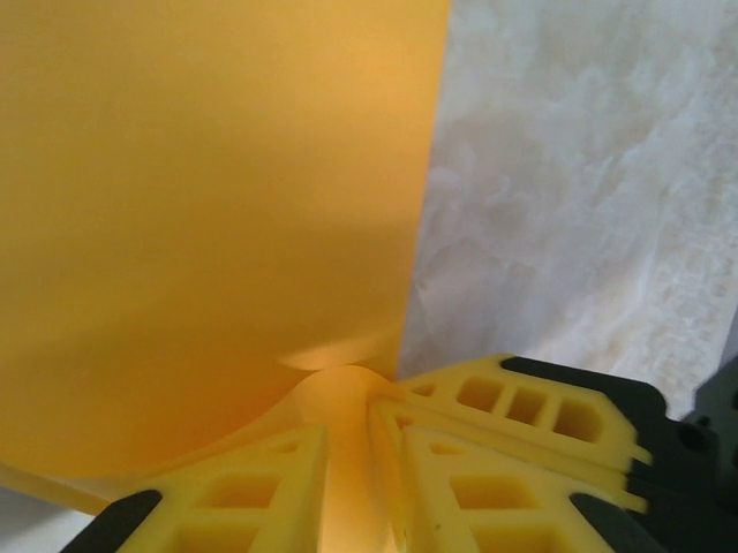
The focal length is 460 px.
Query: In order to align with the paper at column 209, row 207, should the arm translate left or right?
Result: left
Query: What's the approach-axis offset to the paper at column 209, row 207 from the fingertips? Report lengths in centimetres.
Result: 1.3 centimeters
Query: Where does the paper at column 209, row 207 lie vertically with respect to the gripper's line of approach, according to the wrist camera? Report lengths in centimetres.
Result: 4.7 centimeters up
